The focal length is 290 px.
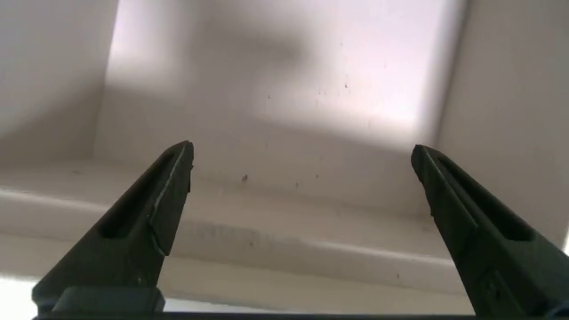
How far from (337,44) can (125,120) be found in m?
0.210

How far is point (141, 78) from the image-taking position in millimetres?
263

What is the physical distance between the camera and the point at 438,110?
29.8 cm

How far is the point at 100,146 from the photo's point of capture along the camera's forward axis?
26.3cm

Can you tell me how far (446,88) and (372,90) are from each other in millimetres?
78

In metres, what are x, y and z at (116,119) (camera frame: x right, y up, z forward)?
(-0.153, 0.035, 0.265)

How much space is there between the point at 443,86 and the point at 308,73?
139mm

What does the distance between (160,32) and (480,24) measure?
0.948 ft

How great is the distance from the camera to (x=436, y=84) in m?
0.294

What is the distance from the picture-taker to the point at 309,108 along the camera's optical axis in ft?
0.932

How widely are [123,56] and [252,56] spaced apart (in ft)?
0.379

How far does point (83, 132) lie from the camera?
24.5cm

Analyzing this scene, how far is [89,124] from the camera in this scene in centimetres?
25.1

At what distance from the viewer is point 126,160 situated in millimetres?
264

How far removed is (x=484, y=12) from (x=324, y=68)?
0.490 ft

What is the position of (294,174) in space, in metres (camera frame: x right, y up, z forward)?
(0.010, -0.015, 0.272)

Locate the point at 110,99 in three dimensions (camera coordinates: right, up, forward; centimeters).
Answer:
(-15.6, 5.4, 26.2)

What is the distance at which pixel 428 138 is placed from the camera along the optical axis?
0.985ft
